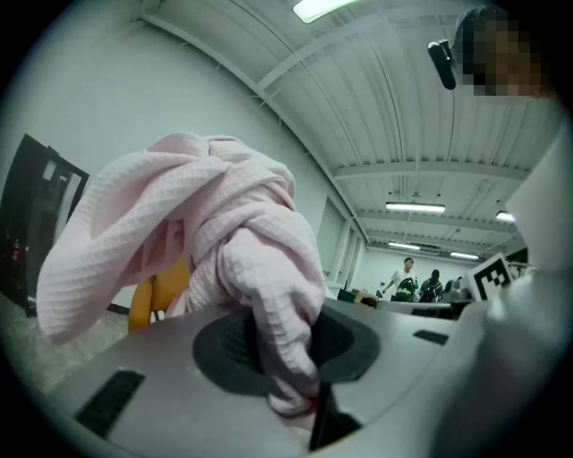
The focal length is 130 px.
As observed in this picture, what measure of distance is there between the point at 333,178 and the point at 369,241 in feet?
10.759

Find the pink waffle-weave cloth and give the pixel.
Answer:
(232, 241)

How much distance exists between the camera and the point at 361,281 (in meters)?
4.411

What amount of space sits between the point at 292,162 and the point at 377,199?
2.036 meters

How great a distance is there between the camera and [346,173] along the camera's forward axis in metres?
2.040

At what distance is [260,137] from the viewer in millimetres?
1373

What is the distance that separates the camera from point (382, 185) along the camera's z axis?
2111mm

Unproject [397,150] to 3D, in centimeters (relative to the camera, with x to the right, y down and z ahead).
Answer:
(152.3, -107.9, 138.5)

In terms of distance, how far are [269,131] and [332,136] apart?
0.874 m

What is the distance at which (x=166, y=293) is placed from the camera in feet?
2.200

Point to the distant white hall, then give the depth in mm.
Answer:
(394, 260), 3991 mm

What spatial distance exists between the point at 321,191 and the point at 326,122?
3.705 ft

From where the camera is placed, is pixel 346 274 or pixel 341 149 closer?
pixel 341 149

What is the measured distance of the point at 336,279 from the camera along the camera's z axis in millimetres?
3164

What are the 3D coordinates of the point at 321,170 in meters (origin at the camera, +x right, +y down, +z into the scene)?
(0.648, -1.060, 2.269)

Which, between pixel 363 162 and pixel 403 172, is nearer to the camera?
pixel 403 172

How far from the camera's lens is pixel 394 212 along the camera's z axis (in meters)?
2.707

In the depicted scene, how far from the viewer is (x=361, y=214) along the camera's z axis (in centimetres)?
325.3

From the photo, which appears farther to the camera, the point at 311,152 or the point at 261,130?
the point at 311,152
